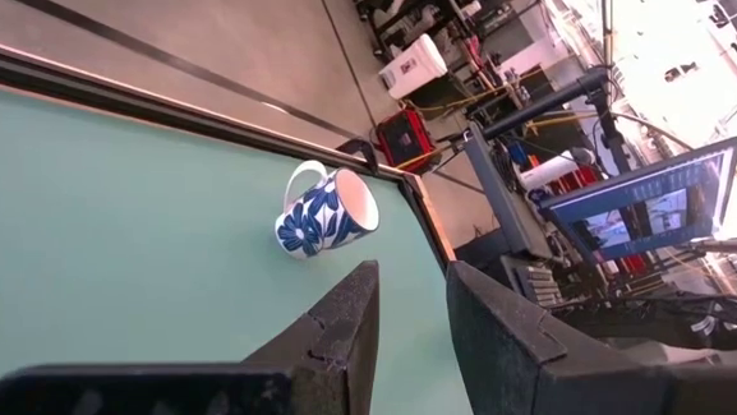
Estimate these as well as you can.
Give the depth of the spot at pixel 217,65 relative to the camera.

2050 millimeters.

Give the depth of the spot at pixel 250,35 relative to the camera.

2456 millimeters.

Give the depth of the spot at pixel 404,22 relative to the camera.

4643 millimeters.

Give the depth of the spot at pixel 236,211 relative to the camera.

471 millimeters.

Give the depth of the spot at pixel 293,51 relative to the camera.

2822 millimeters.

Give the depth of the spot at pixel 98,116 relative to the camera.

382 millimeters.

